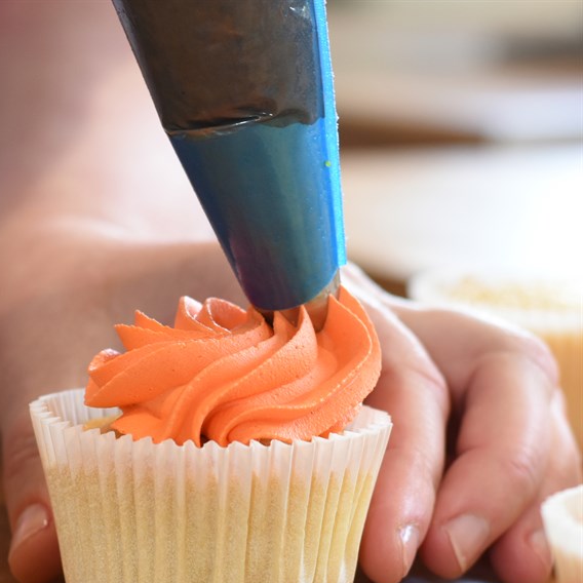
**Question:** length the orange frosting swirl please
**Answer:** around 0.056 metres

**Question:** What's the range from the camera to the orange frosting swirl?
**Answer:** around 0.358 metres

